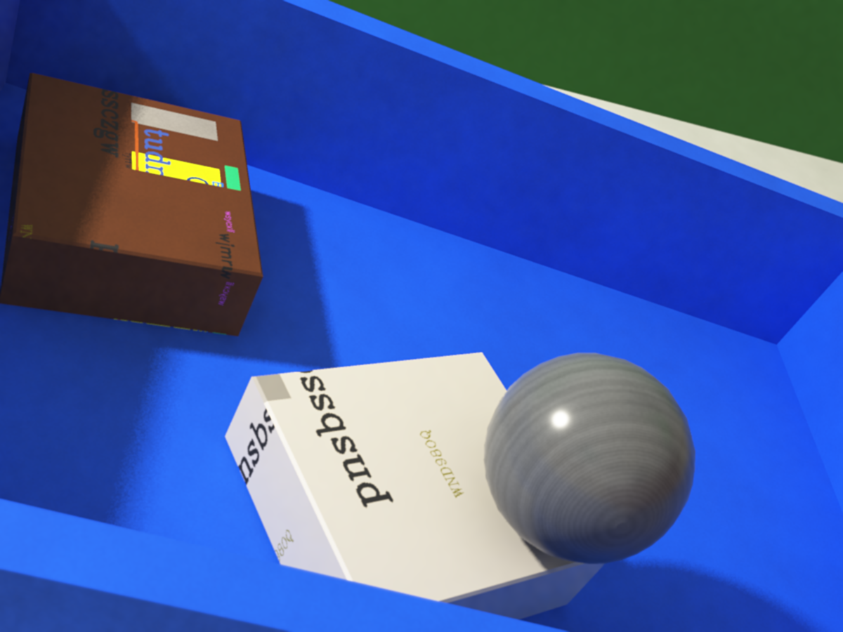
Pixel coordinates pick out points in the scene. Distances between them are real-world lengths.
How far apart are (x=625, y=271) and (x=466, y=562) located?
0.21 metres

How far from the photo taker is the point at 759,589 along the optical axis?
0.35 m

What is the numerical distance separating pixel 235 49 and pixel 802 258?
0.26 m

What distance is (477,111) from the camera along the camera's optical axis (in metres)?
0.40

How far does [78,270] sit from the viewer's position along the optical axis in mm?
304

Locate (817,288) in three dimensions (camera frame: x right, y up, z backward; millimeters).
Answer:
(177, 12, -456)

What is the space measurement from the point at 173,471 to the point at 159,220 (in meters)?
0.08

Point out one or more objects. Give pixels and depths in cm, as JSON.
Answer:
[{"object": "box", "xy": [393, 483], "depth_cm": 28.1}]

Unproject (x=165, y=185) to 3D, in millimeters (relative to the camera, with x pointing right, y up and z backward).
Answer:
(-84, 43, -333)

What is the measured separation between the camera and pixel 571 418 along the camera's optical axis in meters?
0.25

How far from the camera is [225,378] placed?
32.4 centimetres

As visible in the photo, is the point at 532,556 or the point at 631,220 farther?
the point at 631,220

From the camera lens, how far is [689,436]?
26.6cm

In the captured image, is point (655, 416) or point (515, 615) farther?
point (515, 615)

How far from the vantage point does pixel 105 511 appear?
0.894 ft

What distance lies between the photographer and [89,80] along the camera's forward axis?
1.262 feet

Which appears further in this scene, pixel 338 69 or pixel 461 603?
pixel 338 69

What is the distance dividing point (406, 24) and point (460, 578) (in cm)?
58.1
